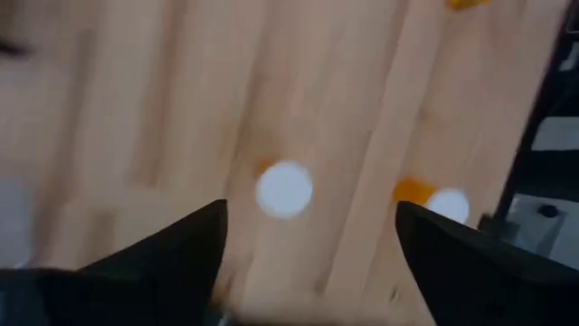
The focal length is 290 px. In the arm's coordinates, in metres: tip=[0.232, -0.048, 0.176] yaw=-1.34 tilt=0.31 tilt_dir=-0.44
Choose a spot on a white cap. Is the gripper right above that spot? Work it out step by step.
White cap: pixel (284, 188)
Where the gripper would land: (273, 173)
Error right in the picture ≈ 0.008 m
Error up in the picture ≈ -0.012 m
Picture right, in the arm's axes = (cos(yaw), sin(yaw)) = (cos(-1.34), sin(-1.34)) = (0.229, -0.973)
Picture up, in the arm's axes = (-sin(yaw), cos(yaw)) = (0.973, 0.229)
Move = error right × picture right + error up × picture up = 0.008 × (0.229, -0.973) + (-0.012) × (0.973, 0.229) = (-0.010, -0.011) m
New position = tip + move = (0.232, -0.048) + (-0.010, -0.011) = (0.222, -0.059) m
Distance to move = √((-0.010)² + (-0.011)²) = 0.015 m
Lined up (within 0.02 m)? 0.015 < 0.02, so yes
